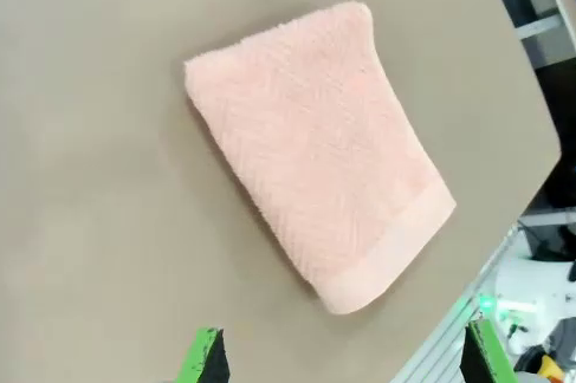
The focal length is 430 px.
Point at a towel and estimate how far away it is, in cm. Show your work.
Position in the image: (318, 142)
Endpoints: (268, 29), (385, 290)
Apparent size = √((385 − 268)² + (290 − 29)²) = 286 px
True size ≈ 24.9 cm
Distance = focal length × true size ÷ apparent size = 430 × 24.9 ÷ 286 = 37.4 cm
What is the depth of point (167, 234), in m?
0.325
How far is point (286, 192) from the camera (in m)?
0.340
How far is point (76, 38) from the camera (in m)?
0.283
